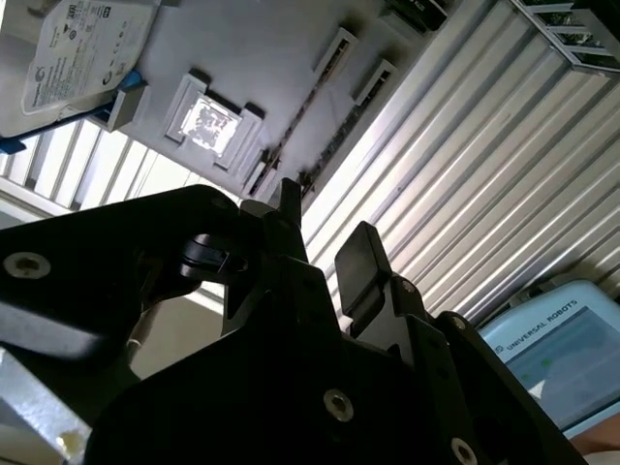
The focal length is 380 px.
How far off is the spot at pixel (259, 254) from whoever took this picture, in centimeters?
About 10.4cm
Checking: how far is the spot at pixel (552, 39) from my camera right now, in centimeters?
About 27.2cm
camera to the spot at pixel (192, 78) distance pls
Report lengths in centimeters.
About 27.7cm
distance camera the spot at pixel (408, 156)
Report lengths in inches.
About 12.8in
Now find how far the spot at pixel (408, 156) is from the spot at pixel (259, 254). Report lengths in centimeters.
About 25.1cm
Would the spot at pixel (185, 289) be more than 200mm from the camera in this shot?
No
